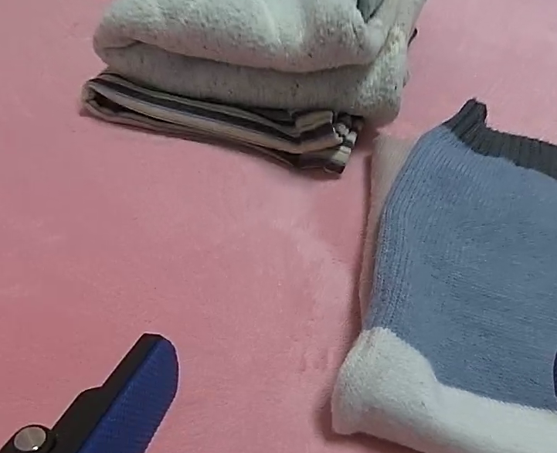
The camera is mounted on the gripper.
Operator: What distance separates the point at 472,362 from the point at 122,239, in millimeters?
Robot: 203
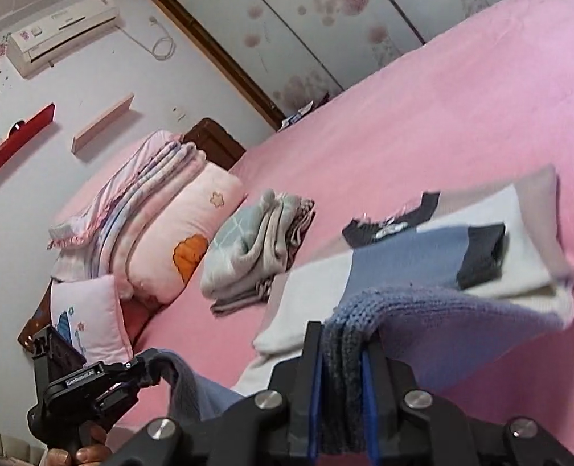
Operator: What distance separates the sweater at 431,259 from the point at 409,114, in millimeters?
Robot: 576
